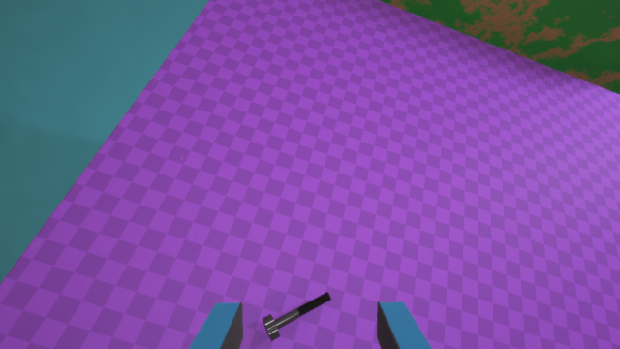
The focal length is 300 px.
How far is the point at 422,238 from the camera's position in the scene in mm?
246

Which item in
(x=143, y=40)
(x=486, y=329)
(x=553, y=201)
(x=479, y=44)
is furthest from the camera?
(x=143, y=40)

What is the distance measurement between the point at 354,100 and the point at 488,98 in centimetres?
16.3

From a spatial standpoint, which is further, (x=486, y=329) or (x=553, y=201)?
(x=553, y=201)

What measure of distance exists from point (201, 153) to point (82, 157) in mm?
1078

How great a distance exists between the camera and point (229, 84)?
0.895 feet

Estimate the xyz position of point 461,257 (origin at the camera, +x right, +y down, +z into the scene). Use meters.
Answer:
(0.123, 0.067, 0.247)

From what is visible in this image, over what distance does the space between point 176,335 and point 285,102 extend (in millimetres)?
198

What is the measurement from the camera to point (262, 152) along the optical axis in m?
0.250

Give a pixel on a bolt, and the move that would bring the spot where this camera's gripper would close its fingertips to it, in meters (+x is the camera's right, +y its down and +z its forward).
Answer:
(292, 316), offset (-0.011, 0.024, 0.055)

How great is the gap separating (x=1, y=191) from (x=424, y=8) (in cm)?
128.5

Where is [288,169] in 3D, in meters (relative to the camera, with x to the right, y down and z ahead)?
(-0.018, -0.004, 0.248)

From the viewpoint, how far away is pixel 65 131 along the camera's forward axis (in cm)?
108.0

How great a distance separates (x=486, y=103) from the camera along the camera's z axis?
0.335 m

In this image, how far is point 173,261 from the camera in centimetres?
20.1

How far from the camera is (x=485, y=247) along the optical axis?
10.05 inches

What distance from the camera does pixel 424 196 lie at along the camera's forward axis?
265 millimetres

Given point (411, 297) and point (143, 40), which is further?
point (143, 40)
